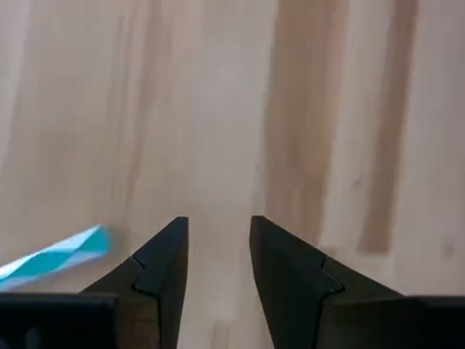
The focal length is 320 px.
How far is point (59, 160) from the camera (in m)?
0.165
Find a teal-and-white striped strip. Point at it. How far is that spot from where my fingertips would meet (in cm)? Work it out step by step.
Where the fingertips would meet: pixel (223, 232), depth ≈ 11.0 cm
Teal-and-white striped strip: pixel (38, 264), depth ≈ 15.5 cm
Ahead = object depth - fingertip depth = 15.5 - 11.0 = 4.5 cm
Right of the fingertips ≈ -8.8 cm
Down from the fingertips ≈ 2.4 cm
Distance = √(ahead² + right² + down²) = √(4.5² + (-8.8)² + 2.4²) = 10.2 cm
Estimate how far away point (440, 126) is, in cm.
18.8
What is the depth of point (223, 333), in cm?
17.1
